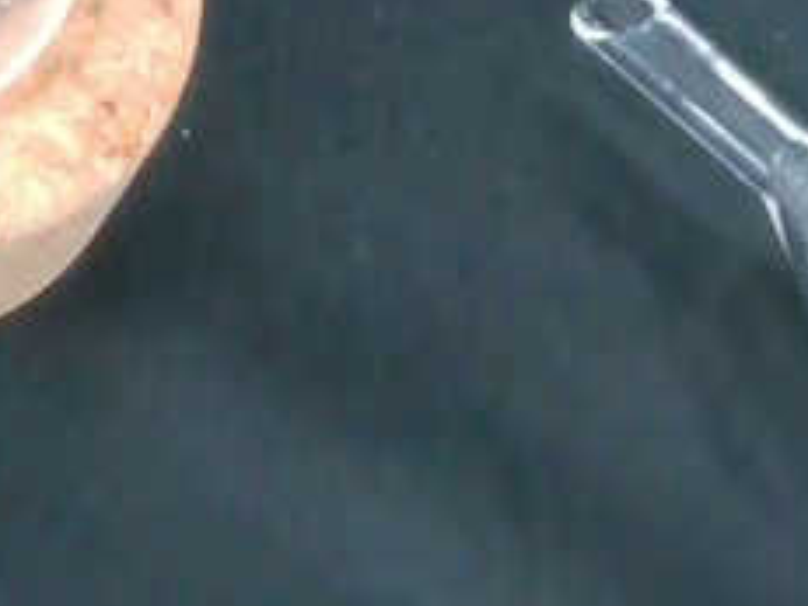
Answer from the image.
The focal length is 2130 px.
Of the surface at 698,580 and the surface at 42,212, the surface at 42,212 is higher.
